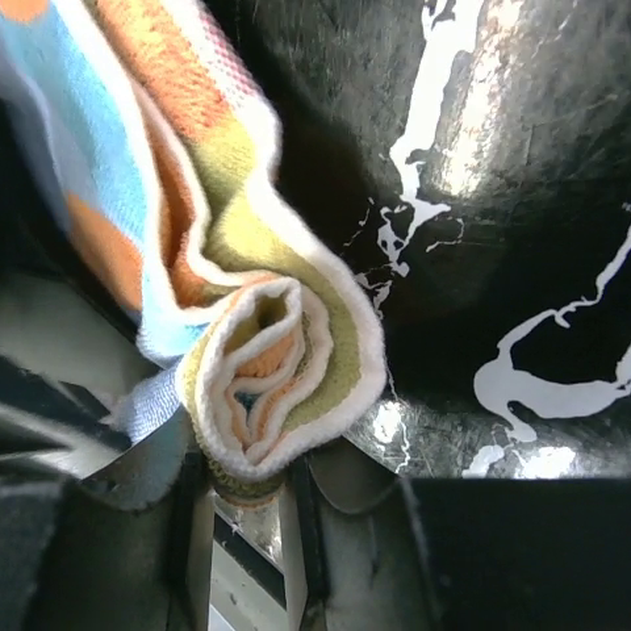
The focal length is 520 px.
* **the towel located at (146, 128) approach depth from the jaw tips:** 22 millimeters
* **the towel located at (146, 128) side-to-side offset from the gripper axis:** left 21 millimeters
